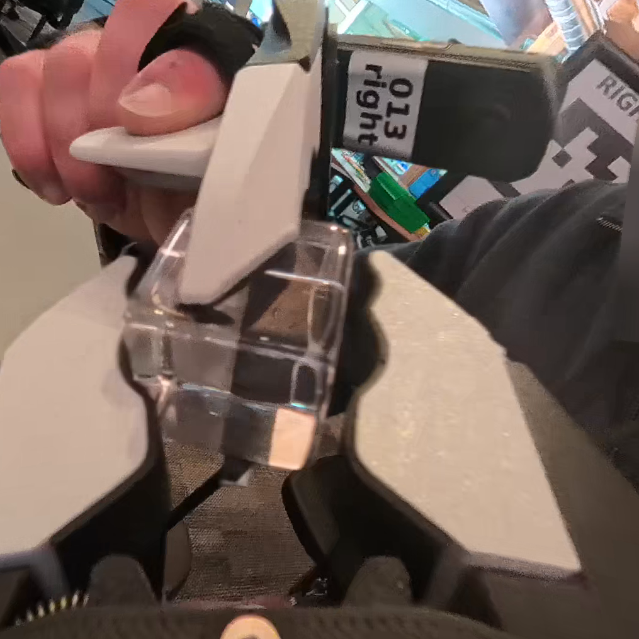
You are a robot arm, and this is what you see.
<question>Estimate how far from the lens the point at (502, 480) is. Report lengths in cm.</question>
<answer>7.4 cm.</answer>
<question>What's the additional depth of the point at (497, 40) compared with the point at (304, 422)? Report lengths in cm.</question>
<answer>505.3 cm.</answer>
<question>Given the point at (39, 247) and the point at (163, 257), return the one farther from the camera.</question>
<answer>The point at (39, 247).</answer>
